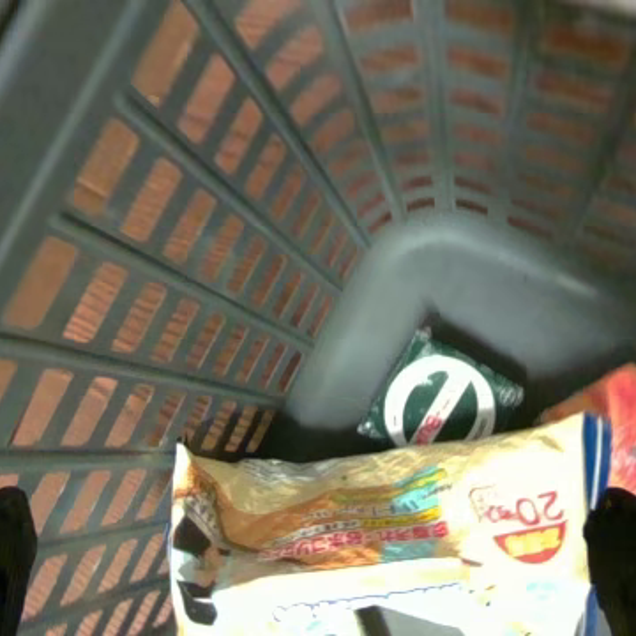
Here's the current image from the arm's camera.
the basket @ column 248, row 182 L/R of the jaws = Left.
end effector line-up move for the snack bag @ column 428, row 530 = Right: 2.1 inches, down: 4.4 inches.
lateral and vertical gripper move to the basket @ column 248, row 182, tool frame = Left: 0.8 inches, up: 0.9 inches.
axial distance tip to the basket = 5.7 inches.
